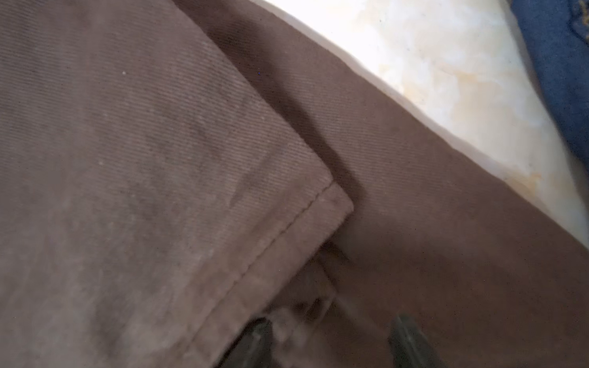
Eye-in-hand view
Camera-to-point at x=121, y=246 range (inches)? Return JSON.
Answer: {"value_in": 4.1}
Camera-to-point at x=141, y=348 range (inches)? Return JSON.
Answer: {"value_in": 3.9}
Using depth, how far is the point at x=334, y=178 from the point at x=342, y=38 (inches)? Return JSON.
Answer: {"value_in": 3.1}
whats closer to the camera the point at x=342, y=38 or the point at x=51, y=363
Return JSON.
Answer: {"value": "point at x=51, y=363"}
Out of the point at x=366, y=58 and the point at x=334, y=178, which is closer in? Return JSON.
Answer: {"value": "point at x=334, y=178"}
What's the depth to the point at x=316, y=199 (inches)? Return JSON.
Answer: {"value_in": 3.9}
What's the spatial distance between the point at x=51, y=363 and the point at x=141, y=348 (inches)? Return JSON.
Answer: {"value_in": 1.3}
